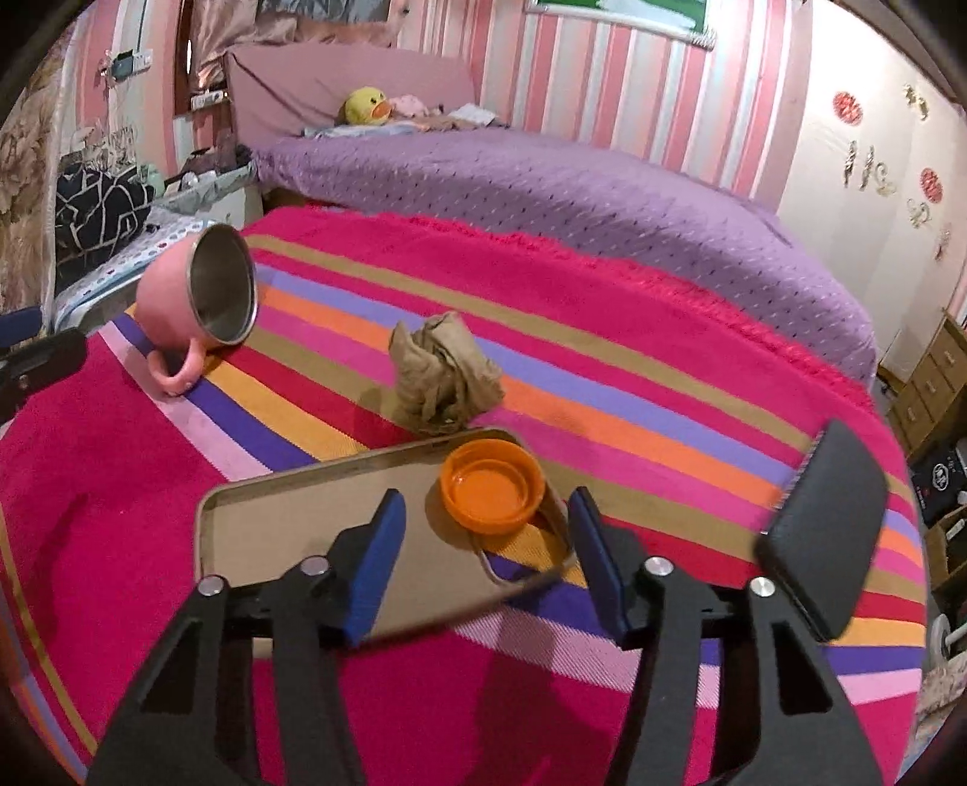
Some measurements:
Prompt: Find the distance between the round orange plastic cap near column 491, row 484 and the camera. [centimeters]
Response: 15

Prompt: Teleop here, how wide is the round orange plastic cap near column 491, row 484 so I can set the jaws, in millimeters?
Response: 40

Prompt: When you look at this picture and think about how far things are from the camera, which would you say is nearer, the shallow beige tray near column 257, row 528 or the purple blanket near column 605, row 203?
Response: shallow beige tray

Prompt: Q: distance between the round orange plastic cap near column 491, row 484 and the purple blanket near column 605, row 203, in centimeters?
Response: 78

